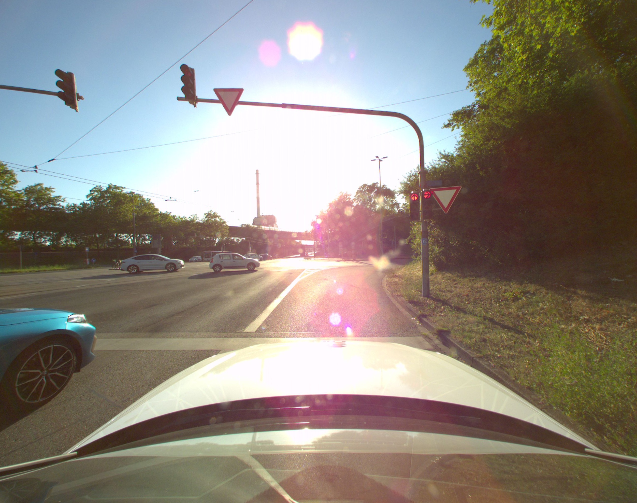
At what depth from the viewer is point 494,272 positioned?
7.36 meters

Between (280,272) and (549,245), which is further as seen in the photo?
(280,272)

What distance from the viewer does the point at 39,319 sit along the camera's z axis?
95.9 inches

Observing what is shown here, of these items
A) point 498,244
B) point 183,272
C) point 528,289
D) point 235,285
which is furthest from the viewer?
point 183,272

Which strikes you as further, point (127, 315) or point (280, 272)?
point (280, 272)

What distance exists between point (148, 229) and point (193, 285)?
57241mm

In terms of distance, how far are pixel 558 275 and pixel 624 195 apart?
278 centimetres

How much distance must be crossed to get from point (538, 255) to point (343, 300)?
5.65 m

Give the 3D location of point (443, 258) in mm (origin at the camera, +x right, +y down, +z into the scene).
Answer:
(5755, 367, 11374)

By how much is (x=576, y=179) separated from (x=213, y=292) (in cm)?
1196

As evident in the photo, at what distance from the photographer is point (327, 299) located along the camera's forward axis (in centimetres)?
749

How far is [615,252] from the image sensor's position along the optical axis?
5423 millimetres

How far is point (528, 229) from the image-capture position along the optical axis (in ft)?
21.3

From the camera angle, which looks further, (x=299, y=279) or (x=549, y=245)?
(x=299, y=279)

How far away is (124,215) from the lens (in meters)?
54.8

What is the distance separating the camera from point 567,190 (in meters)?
6.55

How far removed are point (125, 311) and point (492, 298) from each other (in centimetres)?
943

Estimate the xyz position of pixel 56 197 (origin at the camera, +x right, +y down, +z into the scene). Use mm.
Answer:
(-59049, -11490, 52887)

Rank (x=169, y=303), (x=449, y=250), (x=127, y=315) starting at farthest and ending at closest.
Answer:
(x=449, y=250)
(x=169, y=303)
(x=127, y=315)

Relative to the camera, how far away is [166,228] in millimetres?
61629

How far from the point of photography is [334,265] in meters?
23.1

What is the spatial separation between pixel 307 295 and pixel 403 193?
6500 millimetres

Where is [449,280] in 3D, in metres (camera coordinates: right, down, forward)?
(4.49, 1.06, 8.43)
